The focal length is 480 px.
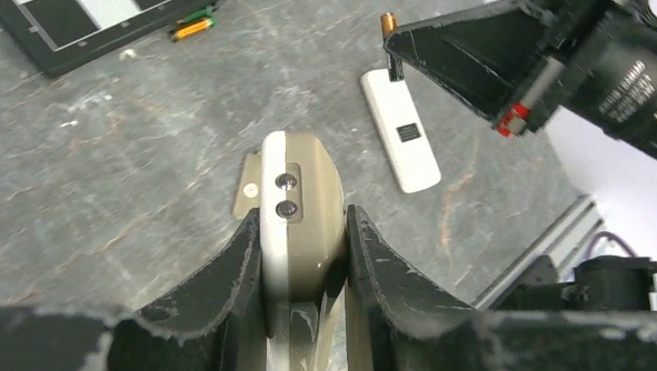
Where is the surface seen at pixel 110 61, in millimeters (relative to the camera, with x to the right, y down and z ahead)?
(-160, -91, 340)

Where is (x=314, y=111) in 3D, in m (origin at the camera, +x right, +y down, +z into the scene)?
(-0.014, -0.070, 0.451)

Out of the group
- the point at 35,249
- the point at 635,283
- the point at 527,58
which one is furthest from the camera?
the point at 635,283

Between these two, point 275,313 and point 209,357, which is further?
point 275,313

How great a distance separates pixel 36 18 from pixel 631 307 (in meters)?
0.53

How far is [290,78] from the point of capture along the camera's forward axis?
1.459 ft

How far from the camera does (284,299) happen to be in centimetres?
11.3

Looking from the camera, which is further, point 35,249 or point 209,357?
point 35,249

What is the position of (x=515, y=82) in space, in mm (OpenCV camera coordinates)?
(103, -57, 264)

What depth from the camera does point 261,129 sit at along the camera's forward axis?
40.9 cm

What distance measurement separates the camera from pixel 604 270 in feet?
1.54

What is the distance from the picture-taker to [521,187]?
25.57 inches

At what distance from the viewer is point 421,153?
506 millimetres

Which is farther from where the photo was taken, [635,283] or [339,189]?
[635,283]

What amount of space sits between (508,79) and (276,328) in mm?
209

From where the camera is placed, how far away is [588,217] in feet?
2.44

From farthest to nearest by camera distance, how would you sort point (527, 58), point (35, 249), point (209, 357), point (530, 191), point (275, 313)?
point (530, 191)
point (35, 249)
point (527, 58)
point (275, 313)
point (209, 357)

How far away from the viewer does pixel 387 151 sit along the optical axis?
0.49 m

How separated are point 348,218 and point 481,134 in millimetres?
529

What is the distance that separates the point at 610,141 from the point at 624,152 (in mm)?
24

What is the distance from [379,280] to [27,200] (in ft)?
0.90

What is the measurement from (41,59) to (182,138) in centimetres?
10.8

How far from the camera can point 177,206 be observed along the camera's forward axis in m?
0.34
